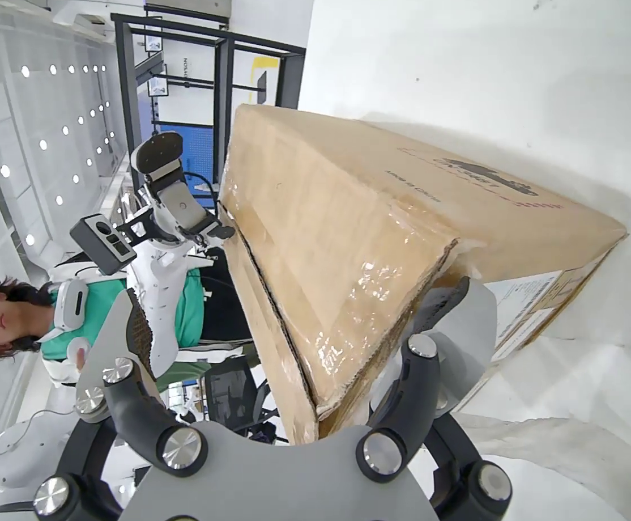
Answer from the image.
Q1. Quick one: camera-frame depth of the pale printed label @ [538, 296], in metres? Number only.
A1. 0.155

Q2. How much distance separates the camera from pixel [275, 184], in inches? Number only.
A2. 8.2

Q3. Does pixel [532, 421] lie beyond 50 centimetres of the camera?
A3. no

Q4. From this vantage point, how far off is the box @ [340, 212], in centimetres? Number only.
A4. 14.0

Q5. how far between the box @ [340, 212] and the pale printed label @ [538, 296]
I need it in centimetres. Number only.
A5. 12.1

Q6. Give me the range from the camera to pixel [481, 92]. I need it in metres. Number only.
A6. 0.230

